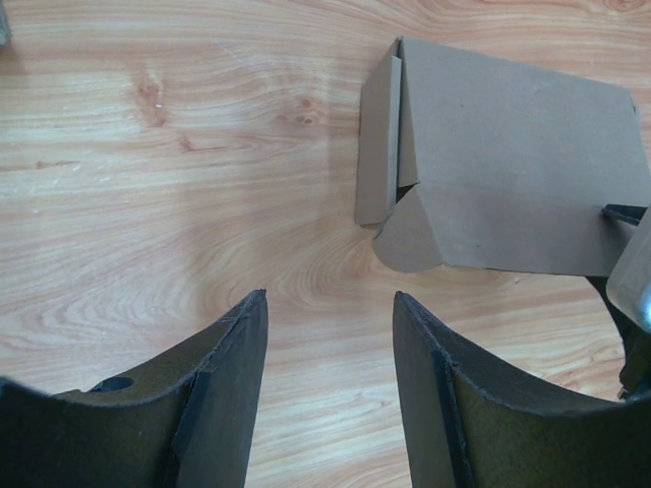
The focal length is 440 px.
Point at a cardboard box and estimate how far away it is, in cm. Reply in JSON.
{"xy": [500, 142], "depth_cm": 24.0}
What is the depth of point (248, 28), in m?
0.268
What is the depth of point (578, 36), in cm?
34.7
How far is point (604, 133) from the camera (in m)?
0.268
